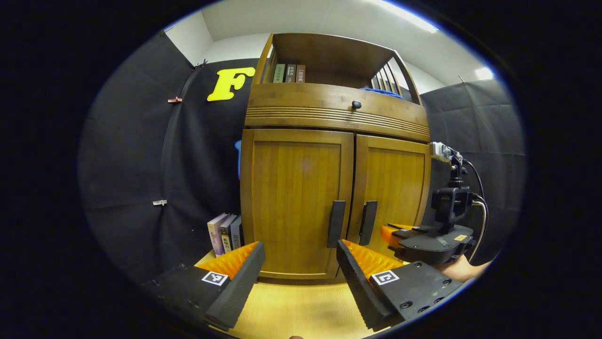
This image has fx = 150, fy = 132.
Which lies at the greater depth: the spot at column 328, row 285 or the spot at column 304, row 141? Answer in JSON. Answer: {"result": "spot at column 328, row 285"}
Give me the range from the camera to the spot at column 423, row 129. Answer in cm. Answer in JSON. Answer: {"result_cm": 34.5}
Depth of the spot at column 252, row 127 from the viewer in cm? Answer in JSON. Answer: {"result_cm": 35.8}
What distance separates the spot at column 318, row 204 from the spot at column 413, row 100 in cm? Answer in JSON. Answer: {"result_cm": 55.4}
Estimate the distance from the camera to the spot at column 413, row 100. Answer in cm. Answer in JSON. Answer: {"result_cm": 38.6}
